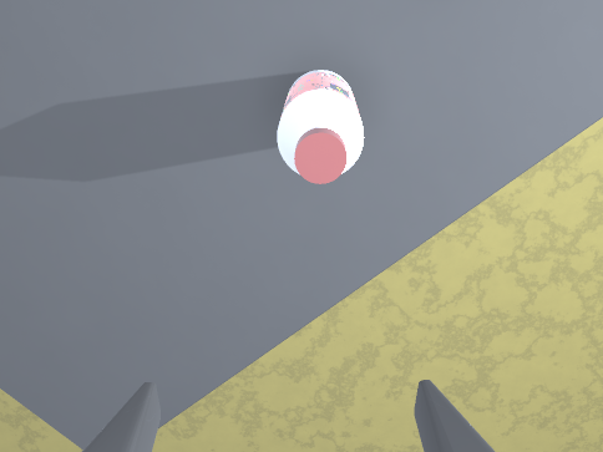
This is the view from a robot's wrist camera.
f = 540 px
Operator: distance from camera to the point at (515, 94) (metres)?
Robot: 0.449 m.
Operator: depth of the bottle at (320, 126)
Answer in metres.
Robot: 0.324 m.
Operator: Find the distance between the bottle at (320, 126) and the point at (375, 362). Answer in metres.
Robot: 1.377 m.
